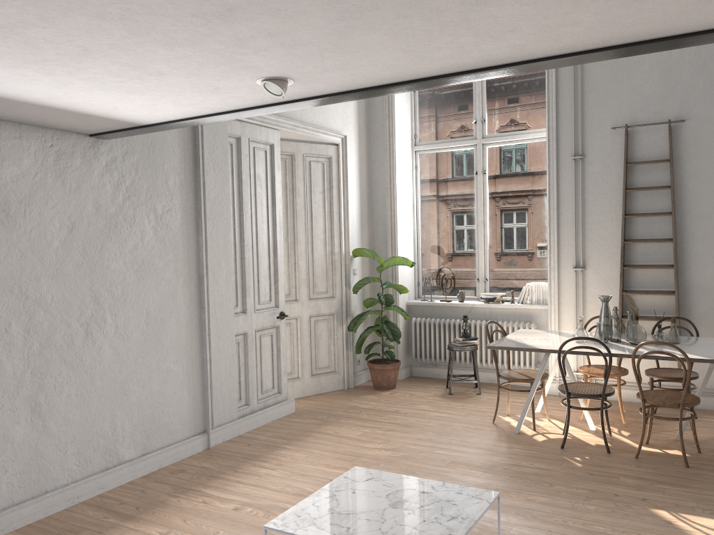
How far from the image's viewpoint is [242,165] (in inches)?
220

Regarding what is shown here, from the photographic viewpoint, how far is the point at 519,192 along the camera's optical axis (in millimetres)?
7258

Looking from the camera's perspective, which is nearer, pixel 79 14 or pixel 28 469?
pixel 79 14

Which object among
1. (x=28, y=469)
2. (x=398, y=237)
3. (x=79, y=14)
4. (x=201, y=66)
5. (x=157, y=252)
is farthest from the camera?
(x=398, y=237)

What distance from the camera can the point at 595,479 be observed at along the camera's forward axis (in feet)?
14.1

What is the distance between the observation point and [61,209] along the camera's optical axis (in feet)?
13.2

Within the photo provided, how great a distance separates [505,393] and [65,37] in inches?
224

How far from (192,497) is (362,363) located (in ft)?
11.7

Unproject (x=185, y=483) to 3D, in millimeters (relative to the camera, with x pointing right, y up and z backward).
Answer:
(-1218, -1502, -4399)

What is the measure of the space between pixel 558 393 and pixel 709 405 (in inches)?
55.4

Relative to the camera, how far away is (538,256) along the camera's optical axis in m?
7.18

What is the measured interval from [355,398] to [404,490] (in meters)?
3.55

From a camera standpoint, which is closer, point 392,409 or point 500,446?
point 500,446

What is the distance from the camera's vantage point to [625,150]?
6.11 meters

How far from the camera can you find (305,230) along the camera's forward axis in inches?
267

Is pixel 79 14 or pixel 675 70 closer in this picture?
pixel 79 14

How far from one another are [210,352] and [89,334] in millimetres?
1184

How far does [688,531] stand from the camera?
11.5ft

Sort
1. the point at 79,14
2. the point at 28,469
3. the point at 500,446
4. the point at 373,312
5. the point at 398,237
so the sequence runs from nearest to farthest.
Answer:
the point at 79,14 < the point at 28,469 < the point at 500,446 < the point at 373,312 < the point at 398,237

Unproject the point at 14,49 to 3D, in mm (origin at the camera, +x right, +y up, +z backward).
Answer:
(-1328, 870, -2402)

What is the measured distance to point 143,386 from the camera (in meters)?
4.60

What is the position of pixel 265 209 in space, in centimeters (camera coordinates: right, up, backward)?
(-88, 61, -593)

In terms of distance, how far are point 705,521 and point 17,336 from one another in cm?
424
